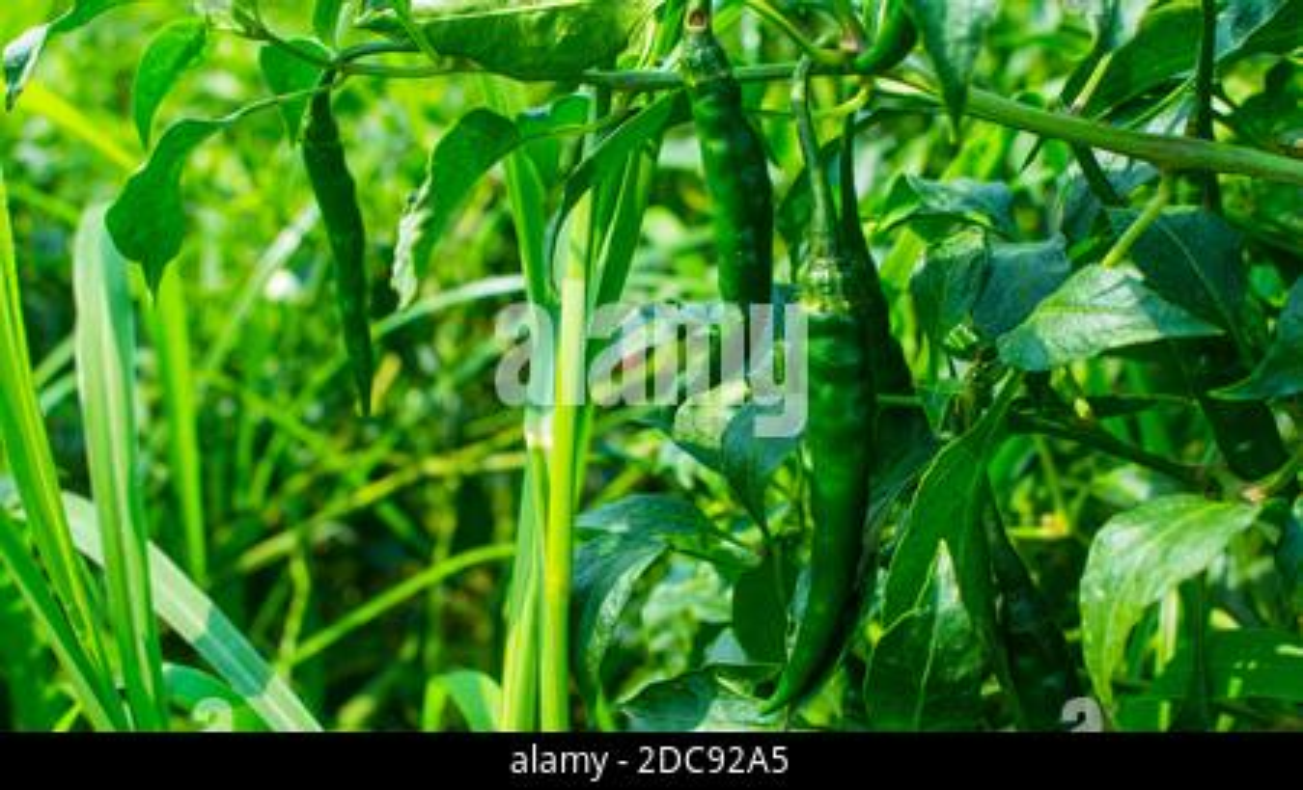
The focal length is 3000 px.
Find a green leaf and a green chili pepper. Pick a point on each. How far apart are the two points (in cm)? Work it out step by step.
Green leaf: at (114, 461), depth: about 69.1 cm
Green chili pepper: at (832, 426), depth: about 50.9 cm
Gap across the image: about 15.5 cm
Depth gap = 69.1 - 50.9 = 18.2 cm
Straight-line distance = sqrt(gap across the image^2 + depth gap^2) = sqrt(15.5^2 + 18.2^2) = 23.9 cm
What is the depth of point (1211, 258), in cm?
53.6
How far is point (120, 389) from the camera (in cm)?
70.6
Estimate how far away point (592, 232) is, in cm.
60.7
